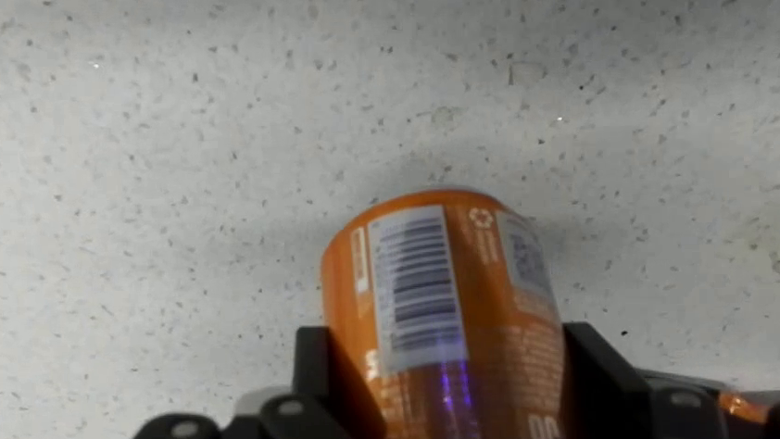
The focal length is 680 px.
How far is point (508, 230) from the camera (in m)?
0.155
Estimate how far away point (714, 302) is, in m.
0.275
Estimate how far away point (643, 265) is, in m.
0.262
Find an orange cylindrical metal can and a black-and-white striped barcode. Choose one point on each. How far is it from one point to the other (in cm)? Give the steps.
Orange cylindrical metal can: at (444, 320), depth ≈ 13.9 cm
Black-and-white striped barcode: at (414, 288), depth ≈ 14.5 cm
Gap in the image plane ≈ 0.8 cm
Depth gap = 14.5 − 13.9 = 0.6 cm
Total distance = √(gap in the image plane² + depth gap²) = √(0.8² + 0.6²) = 1.0 cm
